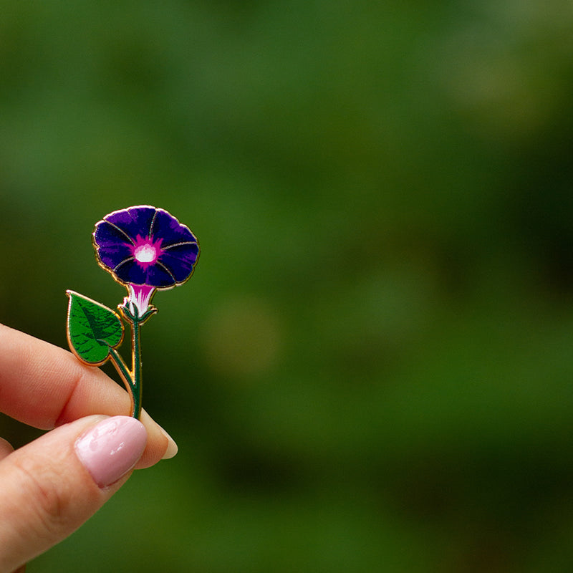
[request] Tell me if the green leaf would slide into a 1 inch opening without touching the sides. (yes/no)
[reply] yes
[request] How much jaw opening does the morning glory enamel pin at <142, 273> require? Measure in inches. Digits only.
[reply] 1
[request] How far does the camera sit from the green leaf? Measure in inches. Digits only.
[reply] 8
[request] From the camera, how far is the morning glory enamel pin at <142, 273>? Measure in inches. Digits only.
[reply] 8
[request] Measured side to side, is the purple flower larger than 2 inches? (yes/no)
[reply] no
